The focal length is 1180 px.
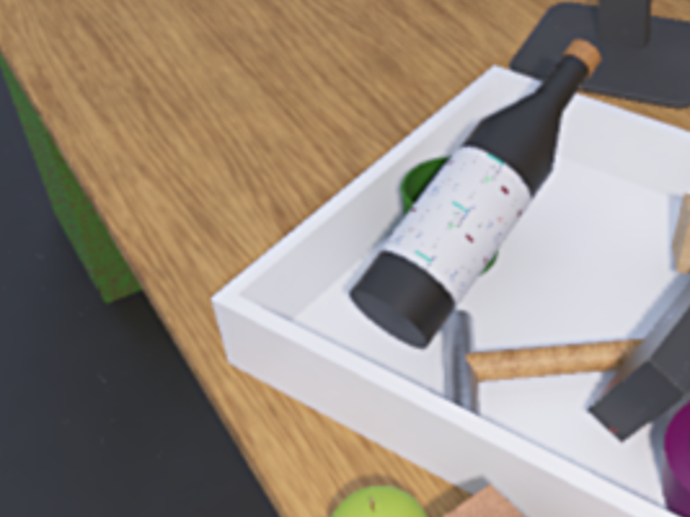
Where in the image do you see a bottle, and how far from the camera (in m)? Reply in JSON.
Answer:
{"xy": [469, 210], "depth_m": 0.924}

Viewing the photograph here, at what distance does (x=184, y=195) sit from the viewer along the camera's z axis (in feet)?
3.972

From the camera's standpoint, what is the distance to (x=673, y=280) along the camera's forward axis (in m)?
1.023

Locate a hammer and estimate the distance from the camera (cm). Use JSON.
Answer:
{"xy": [559, 358], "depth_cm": 94.3}

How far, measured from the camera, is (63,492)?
6.380 feet

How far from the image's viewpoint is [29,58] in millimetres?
1446

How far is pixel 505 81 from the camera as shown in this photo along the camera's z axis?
1.168 metres

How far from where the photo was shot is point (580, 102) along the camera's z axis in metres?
1.120

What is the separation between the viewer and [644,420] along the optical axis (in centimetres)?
86.1

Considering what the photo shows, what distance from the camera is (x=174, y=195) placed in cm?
121.3
